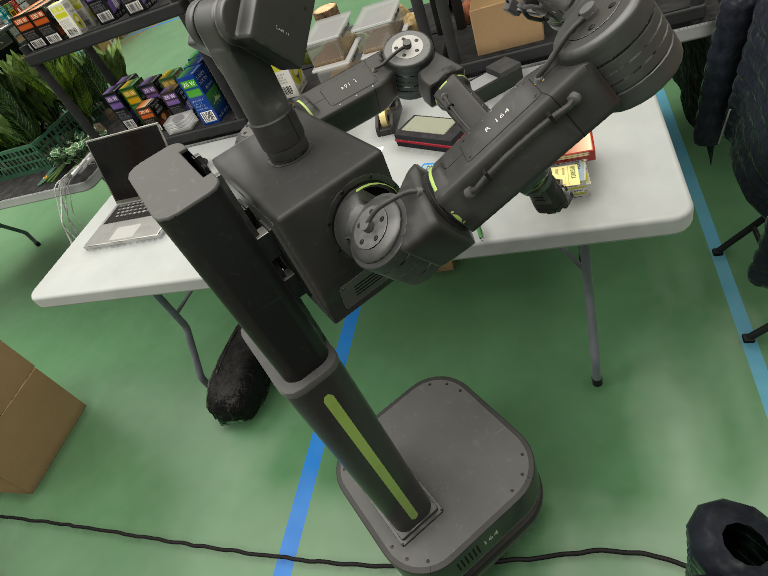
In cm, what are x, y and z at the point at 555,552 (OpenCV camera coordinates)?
(44.0, 67.8, 134.4)

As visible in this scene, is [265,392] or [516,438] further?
[265,392]

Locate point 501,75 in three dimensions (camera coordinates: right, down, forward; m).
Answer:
(0.335, -0.606, 1.495)

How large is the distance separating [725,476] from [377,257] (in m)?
1.252

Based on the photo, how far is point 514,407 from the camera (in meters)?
1.656

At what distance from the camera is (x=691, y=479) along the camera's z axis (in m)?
1.356

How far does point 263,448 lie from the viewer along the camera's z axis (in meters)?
1.864

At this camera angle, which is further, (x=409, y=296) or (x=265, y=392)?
(x=409, y=296)

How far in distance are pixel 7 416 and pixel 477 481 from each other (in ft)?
5.998

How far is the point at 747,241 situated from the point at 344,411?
5.350 feet

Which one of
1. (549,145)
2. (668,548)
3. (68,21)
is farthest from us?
(68,21)

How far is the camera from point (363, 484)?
3.461 feet

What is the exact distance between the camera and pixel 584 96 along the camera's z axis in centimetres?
50.7

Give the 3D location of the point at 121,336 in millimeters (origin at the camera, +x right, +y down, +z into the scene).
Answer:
(-1307, 242, 2609)

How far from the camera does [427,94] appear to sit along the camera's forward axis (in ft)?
3.111

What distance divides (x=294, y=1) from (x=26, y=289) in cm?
342.2

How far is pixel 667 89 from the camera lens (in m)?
2.532

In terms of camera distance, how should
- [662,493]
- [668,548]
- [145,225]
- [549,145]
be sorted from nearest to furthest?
1. [549,145]
2. [668,548]
3. [662,493]
4. [145,225]

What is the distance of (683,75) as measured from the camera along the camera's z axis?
2161 mm

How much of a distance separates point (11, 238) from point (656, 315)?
169.99 inches

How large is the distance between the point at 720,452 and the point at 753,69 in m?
0.972

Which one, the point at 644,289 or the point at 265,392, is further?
the point at 265,392

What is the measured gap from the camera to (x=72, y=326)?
2819mm
